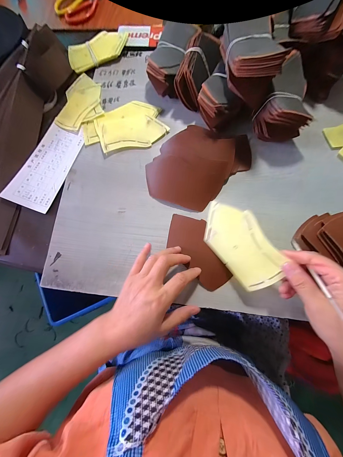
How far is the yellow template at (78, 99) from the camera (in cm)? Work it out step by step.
Opposite edges: (97, 83), (64, 129)
Actual span ≈ 12.7 cm
Apparent span = sqrt((97 - 64)^2 + (129 - 83)^2) = 57 px
Focal length ≈ 180 px
Depth = focal length * actual span / apparent span = 180 * 12.7 / 57 = 40.1 cm
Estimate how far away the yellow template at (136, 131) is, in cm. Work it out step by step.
Opposite edges: (103, 152), (166, 125)
Actual span ≈ 14.5 cm
Apparent span = sqrt((166 - 103)^2 + (152 - 125)^2) = 69 px
Depth = focal length * actual span / apparent span = 180 * 14.5 / 69 = 37.8 cm
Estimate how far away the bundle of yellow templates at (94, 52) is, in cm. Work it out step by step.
Opposite edges: (69, 62), (128, 36)
Actual span ≈ 15.3 cm
Apparent span = sqrt((128 - 69)^2 + (62 - 36)^2) = 64 px
Depth = focal length * actual span / apparent span = 180 * 15.3 / 64 = 43.0 cm
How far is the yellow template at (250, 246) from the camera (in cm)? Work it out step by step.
Opposite edges: (211, 203), (277, 282)
Actual span ≈ 16.0 cm
Apparent span = sqrt((277 - 211)^2 + (282 - 203)^2) = 103 px
Depth = focal length * actual span / apparent span = 180 * 16.0 / 103 = 28.0 cm
